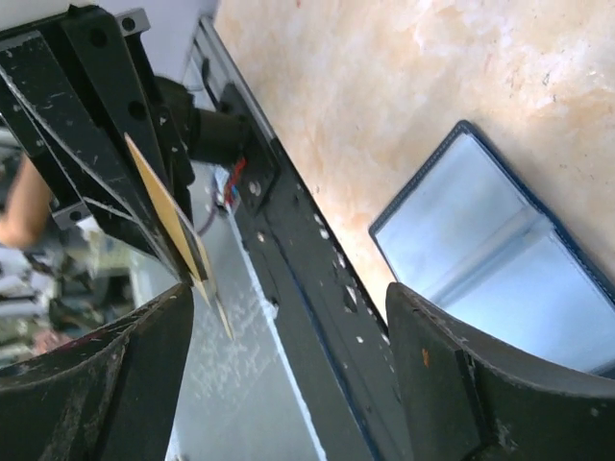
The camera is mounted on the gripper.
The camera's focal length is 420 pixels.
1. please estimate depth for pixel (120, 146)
18.3 cm
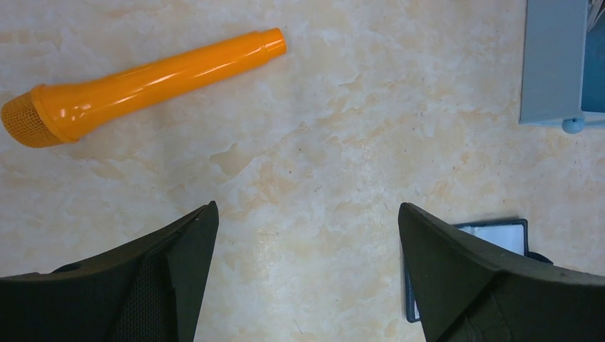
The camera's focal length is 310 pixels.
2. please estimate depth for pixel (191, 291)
11.5 cm
